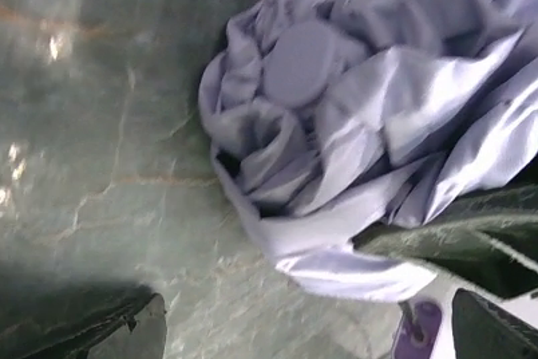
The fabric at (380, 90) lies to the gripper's right.
